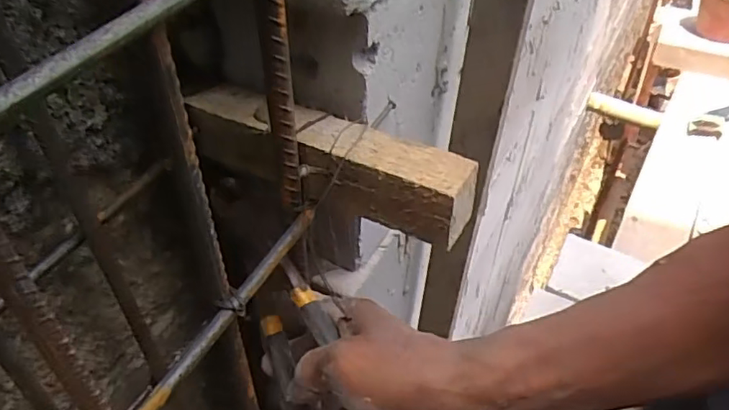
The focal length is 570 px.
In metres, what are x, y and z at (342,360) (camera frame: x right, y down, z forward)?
(-0.011, 0.075, 0.276)

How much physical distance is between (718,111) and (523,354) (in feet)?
6.466

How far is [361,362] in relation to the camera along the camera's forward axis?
0.895ft

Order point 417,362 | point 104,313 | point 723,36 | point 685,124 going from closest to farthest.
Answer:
point 417,362 < point 104,313 < point 685,124 < point 723,36

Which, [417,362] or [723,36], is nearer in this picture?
[417,362]

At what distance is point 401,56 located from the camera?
0.341 metres

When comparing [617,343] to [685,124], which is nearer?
[617,343]

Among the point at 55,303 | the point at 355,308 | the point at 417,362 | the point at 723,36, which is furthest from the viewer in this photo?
the point at 723,36

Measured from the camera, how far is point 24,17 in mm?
270

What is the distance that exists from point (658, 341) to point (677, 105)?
1895 mm

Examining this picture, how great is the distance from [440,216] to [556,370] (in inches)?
3.66

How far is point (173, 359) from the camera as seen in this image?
0.445 metres

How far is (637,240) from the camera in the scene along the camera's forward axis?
4.906ft

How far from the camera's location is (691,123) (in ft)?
5.913

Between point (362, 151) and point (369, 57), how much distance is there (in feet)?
0.174

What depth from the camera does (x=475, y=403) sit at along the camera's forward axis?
10.70 inches

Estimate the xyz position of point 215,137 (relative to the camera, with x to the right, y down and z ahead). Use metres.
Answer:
(-0.089, -0.040, 0.340)

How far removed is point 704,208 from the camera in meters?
1.646

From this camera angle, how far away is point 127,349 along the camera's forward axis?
0.427m

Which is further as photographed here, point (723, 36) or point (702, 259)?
point (723, 36)

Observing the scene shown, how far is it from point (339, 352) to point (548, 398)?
0.339 ft

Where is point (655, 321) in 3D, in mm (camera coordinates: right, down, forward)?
(143, 57, 281)

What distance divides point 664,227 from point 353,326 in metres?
1.446
